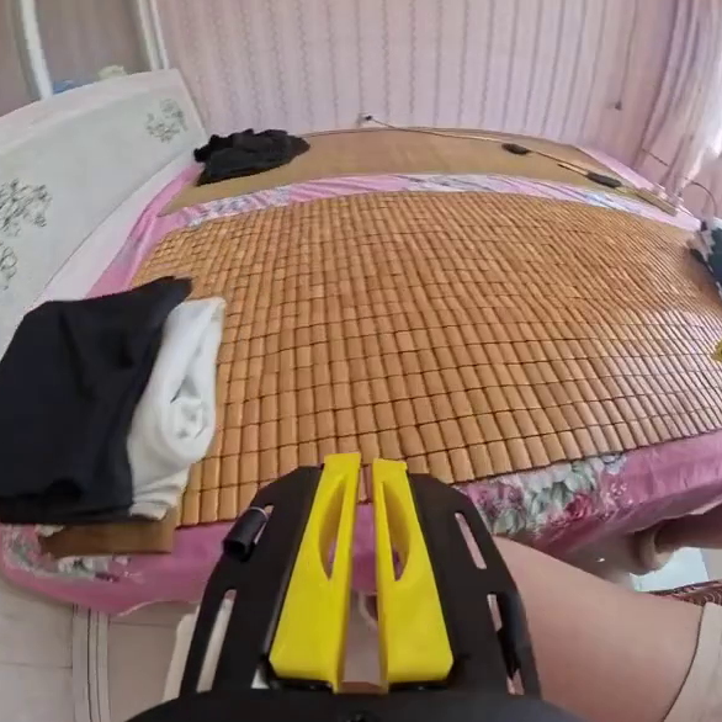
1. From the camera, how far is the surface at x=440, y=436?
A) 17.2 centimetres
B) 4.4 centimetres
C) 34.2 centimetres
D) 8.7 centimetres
C
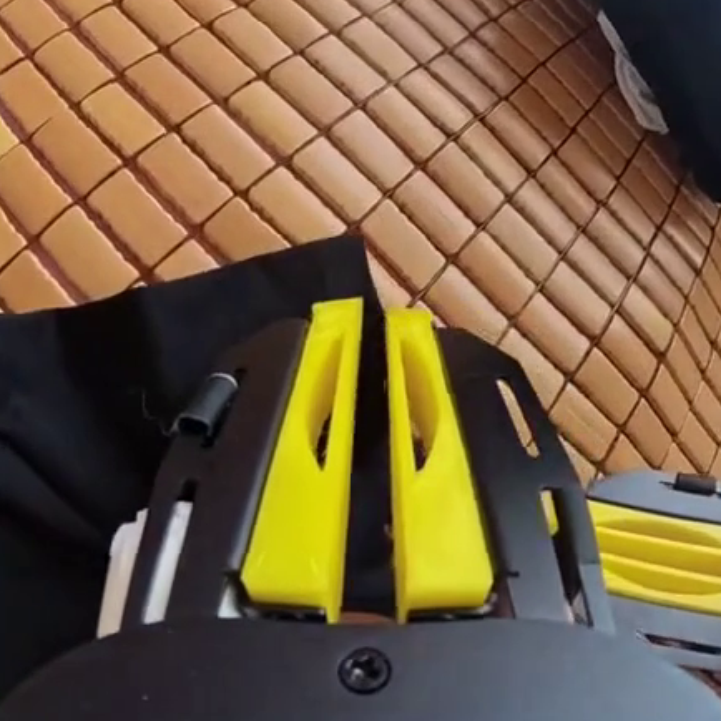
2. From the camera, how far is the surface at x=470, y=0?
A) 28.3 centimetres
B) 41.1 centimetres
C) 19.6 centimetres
C
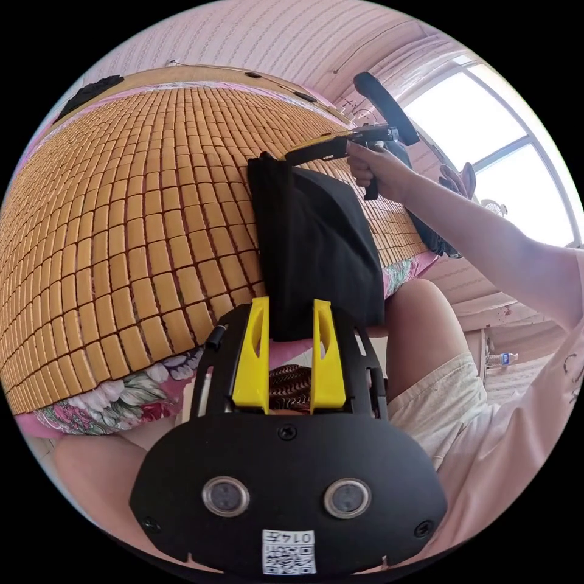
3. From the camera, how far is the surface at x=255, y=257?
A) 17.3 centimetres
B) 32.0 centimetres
A
